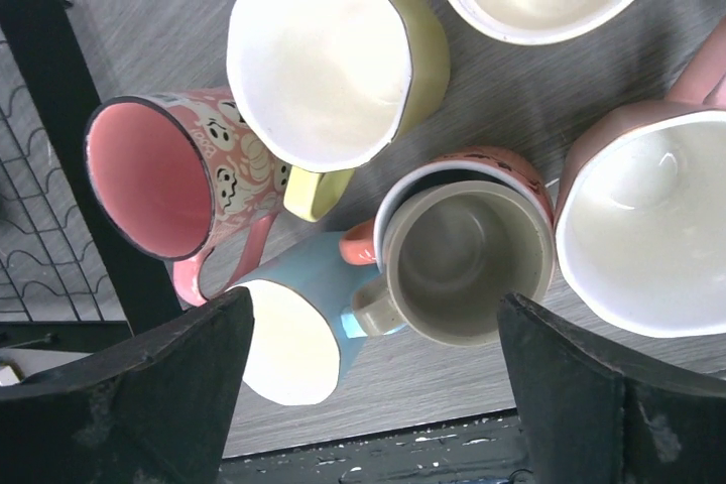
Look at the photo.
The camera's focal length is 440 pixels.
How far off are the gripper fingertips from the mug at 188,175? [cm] 16.9 cm
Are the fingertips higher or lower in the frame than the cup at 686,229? lower
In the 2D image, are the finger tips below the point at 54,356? no
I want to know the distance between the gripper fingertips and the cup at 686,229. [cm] 16.6 cm
